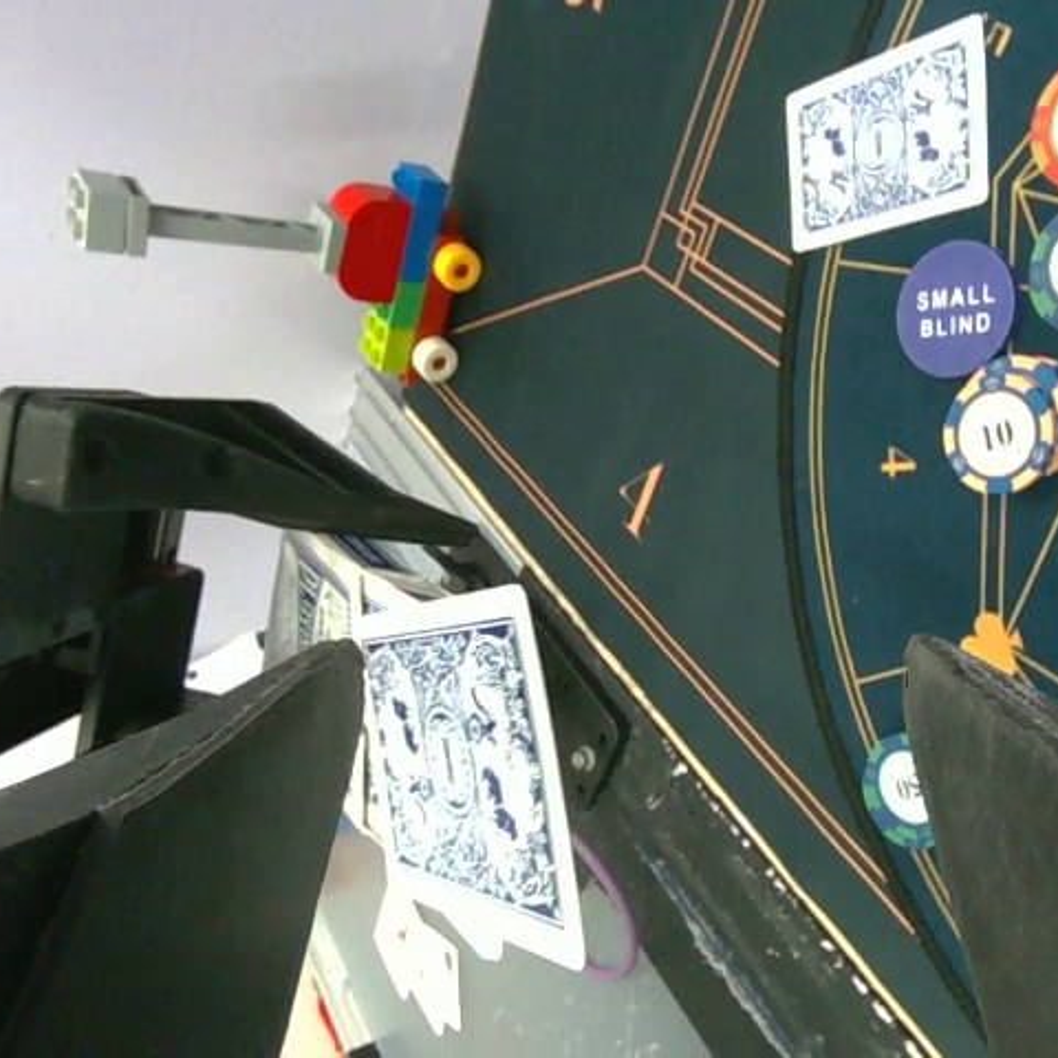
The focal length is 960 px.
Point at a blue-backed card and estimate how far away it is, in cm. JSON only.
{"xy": [887, 126], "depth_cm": 35.4}
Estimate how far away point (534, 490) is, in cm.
57.4
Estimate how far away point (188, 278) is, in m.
0.624
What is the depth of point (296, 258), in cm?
66.0
